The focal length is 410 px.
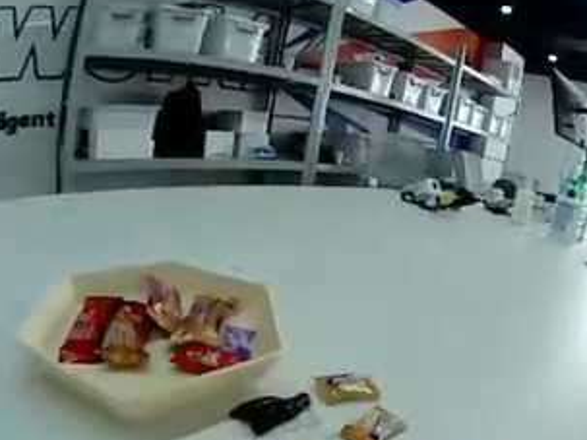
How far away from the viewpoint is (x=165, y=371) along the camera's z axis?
0.853ft

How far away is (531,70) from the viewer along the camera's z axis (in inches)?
190.95

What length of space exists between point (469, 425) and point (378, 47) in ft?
11.841

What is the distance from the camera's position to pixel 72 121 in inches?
64.08

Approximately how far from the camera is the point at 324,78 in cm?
238.5

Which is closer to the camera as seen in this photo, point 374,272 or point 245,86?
point 374,272

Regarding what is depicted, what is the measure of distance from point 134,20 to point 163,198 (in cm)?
142.1

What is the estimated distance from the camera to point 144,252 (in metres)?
0.511

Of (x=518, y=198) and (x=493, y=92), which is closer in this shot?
(x=518, y=198)

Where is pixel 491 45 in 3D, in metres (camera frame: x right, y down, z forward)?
(2.302, -2.266, 4.318)

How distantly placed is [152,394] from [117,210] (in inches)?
23.31

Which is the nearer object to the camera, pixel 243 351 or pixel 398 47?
pixel 243 351

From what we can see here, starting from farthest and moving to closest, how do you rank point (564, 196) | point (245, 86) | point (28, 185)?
point (245, 86) > point (28, 185) > point (564, 196)

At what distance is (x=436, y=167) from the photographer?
309.0 centimetres

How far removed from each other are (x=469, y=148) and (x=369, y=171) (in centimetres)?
220.4

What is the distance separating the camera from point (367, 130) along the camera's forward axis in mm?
3598

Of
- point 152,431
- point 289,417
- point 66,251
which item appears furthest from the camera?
point 66,251

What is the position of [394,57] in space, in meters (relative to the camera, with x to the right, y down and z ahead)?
(0.866, -1.538, 3.512)

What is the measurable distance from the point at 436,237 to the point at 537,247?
1.024 ft

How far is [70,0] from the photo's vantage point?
1.899 metres

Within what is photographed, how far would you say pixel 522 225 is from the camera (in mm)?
1174

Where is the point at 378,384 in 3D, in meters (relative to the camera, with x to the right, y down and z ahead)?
(0.062, 0.122, 0.282)

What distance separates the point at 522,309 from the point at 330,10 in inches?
100.43
